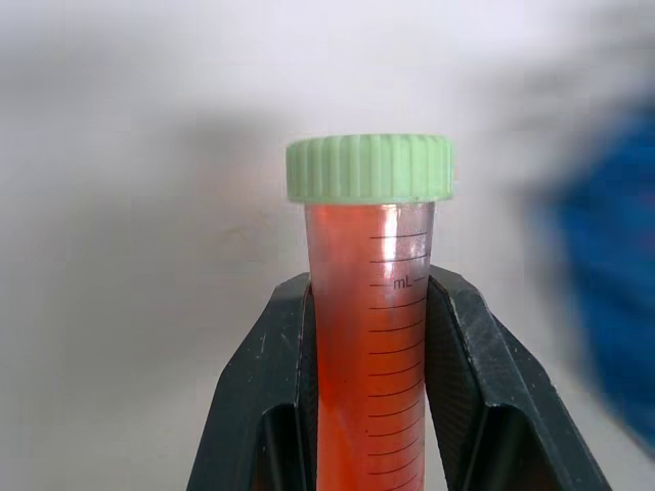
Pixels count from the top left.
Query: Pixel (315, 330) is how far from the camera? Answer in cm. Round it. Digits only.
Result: 8
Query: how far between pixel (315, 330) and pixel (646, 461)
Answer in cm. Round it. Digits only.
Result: 17
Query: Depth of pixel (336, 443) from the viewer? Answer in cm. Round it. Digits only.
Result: 9
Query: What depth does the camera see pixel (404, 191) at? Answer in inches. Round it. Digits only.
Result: 3
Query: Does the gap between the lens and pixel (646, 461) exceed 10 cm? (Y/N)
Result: Y
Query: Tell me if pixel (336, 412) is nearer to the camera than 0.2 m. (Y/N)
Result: Y
